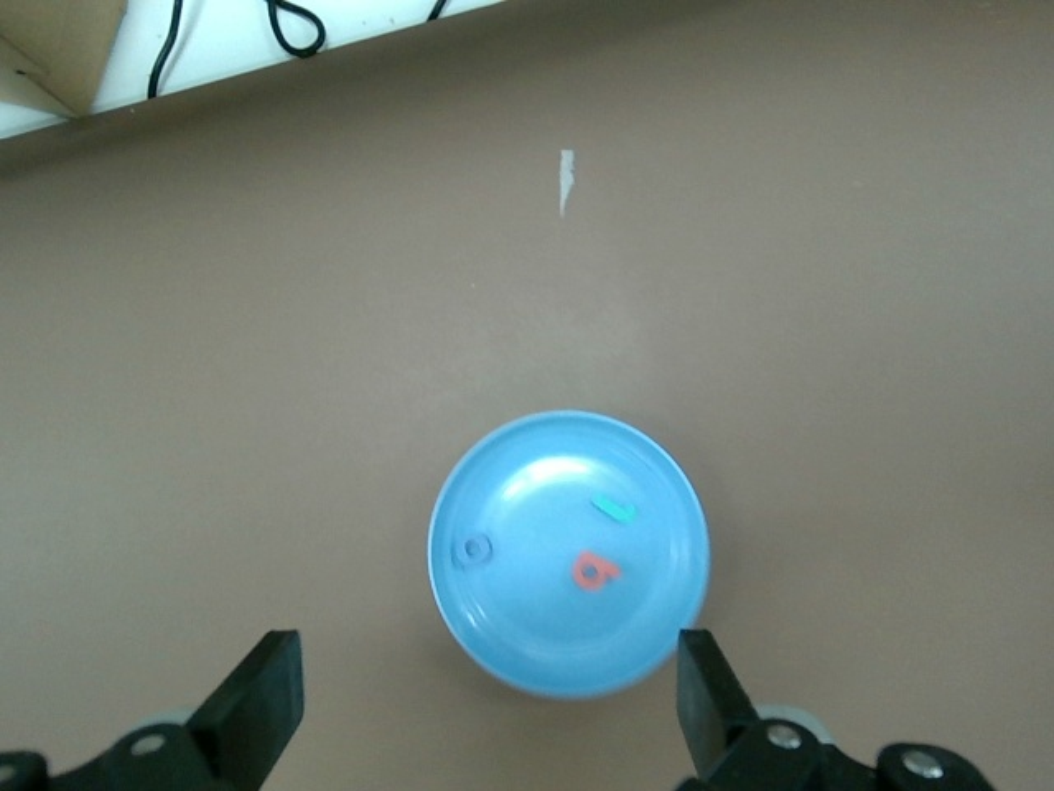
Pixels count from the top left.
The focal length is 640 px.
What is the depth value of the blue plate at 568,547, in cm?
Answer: Its depth is about 46.5 centimetres.
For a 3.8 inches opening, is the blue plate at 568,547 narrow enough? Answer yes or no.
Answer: no
